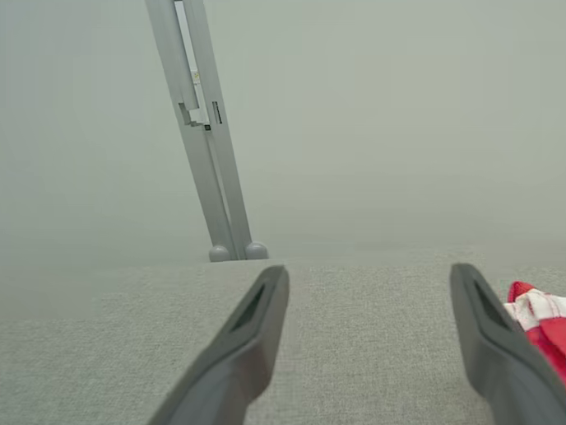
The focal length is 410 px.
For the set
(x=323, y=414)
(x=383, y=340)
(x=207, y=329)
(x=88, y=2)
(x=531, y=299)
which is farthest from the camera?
(x=88, y=2)

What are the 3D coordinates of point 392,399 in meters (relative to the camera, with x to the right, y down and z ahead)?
(0.073, 0.127, 0.259)

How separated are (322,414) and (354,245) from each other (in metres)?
0.536

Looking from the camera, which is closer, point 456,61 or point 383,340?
point 383,340

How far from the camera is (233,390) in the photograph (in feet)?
0.257

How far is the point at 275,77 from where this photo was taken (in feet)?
2.227

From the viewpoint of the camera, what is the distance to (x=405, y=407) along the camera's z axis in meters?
0.252

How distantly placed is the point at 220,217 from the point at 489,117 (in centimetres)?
51.2

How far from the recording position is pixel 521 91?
0.626 meters

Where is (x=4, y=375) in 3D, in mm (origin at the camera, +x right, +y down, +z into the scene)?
(-220, 130, 347)

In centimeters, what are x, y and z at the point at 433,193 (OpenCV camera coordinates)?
(27.2, -3.6, 71.5)

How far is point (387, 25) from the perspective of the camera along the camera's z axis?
0.623 metres

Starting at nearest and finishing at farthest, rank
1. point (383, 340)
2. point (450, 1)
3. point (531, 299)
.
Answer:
point (531, 299), point (383, 340), point (450, 1)

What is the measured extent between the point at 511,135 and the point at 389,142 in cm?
21.0

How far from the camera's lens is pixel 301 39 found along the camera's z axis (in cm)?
64.9

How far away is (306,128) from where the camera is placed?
70.2cm

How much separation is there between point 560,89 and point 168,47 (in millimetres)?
631

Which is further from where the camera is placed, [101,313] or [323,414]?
[101,313]

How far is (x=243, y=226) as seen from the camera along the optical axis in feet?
2.613

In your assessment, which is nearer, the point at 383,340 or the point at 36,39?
the point at 383,340

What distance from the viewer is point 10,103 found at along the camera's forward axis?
761mm

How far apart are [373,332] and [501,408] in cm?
26.6

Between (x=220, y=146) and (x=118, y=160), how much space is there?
0.605ft
